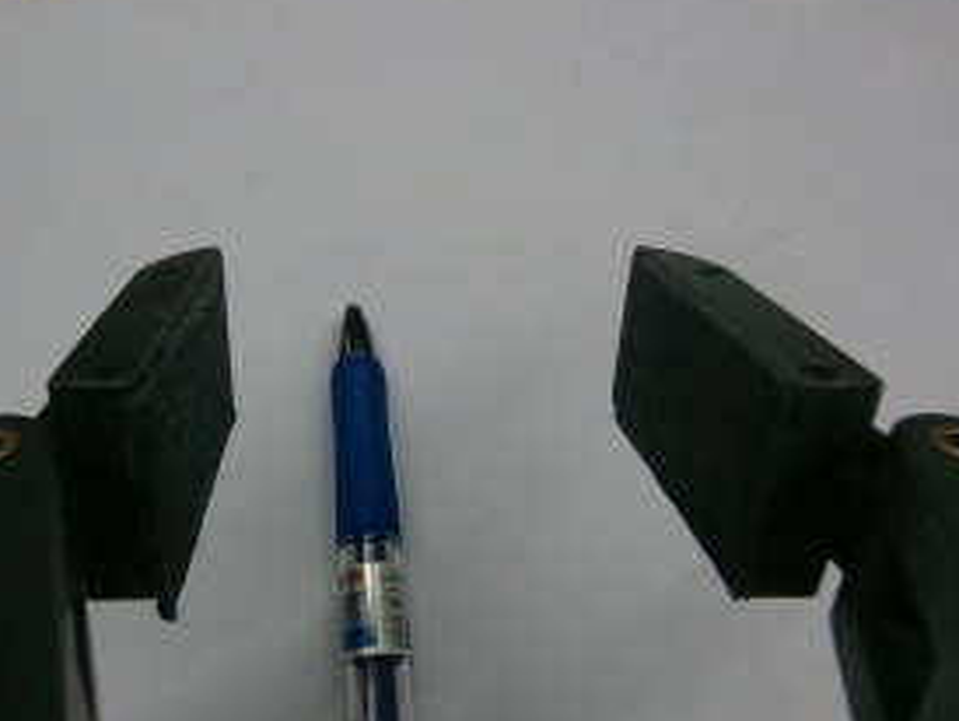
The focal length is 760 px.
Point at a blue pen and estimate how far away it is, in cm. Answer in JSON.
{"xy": [369, 523], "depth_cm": 13.7}
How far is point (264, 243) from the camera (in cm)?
18.8
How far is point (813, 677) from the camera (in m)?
0.128
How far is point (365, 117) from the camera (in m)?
0.216
